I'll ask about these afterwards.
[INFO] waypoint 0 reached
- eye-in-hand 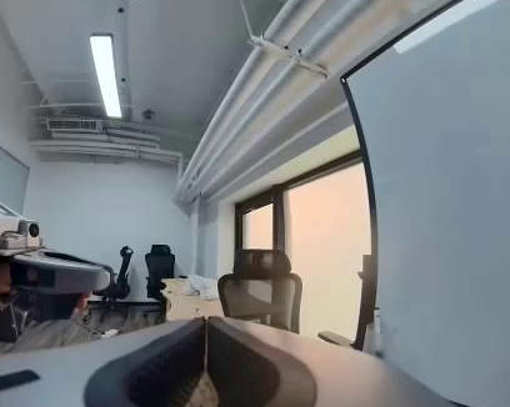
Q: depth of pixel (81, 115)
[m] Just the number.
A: 2.17
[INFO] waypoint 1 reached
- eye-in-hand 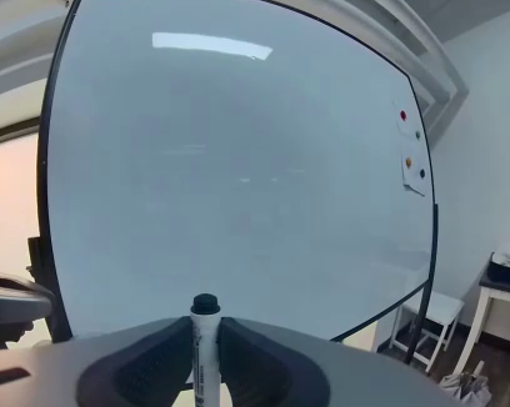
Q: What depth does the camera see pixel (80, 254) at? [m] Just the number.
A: 0.20
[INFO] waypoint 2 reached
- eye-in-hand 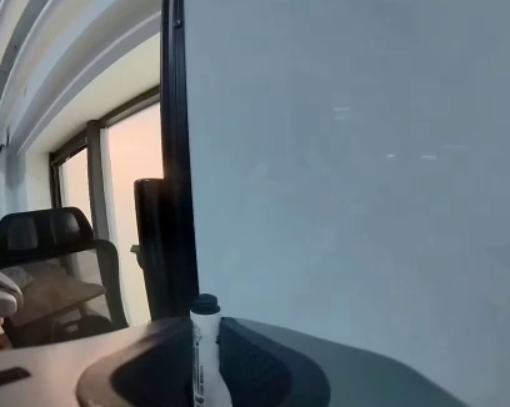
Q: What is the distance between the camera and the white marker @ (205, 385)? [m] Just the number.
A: 0.08
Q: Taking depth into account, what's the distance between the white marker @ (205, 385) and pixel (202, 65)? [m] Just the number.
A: 0.20
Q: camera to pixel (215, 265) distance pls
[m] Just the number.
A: 0.10
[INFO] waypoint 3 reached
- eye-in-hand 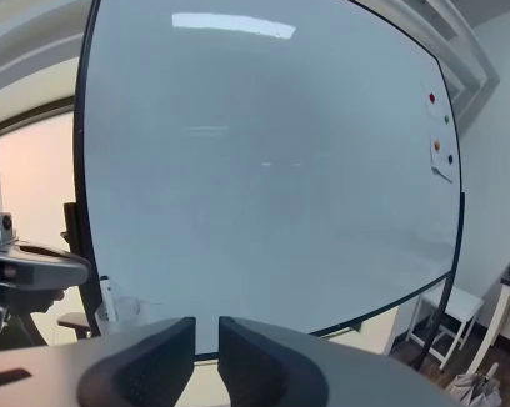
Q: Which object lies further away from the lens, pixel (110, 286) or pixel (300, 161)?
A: pixel (300, 161)
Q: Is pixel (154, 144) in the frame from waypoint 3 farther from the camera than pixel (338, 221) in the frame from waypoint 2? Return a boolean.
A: true
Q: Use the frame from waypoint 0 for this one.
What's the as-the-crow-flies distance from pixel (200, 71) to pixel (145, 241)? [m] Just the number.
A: 2.67
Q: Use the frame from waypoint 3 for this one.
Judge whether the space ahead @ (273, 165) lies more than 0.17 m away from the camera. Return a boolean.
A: true
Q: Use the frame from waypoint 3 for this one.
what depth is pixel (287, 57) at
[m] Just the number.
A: 0.34
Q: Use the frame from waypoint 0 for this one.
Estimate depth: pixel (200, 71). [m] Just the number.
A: 2.01
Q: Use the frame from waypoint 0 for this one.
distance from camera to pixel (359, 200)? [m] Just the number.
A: 1.27
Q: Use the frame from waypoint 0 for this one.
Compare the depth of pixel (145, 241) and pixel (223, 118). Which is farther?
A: pixel (145, 241)
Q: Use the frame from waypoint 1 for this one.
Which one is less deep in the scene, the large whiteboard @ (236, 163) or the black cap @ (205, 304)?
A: black cap
